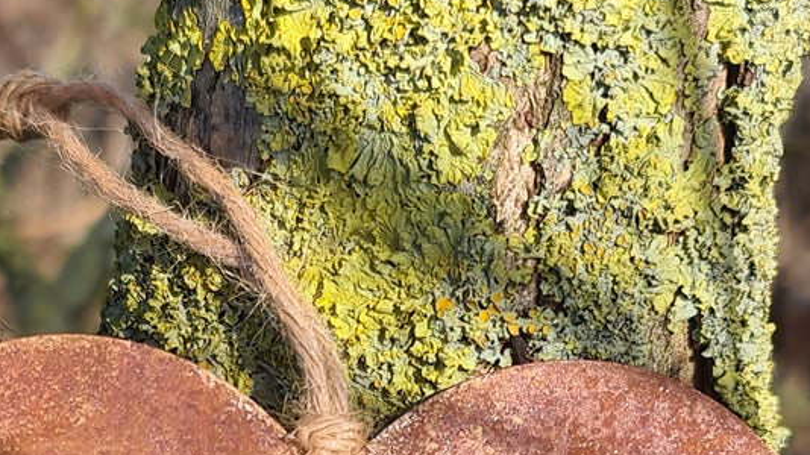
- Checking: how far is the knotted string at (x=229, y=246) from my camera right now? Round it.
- About 10 inches.
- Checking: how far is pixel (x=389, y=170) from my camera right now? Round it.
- About 10 inches.
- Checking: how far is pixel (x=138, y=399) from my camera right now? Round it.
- About 10 inches.
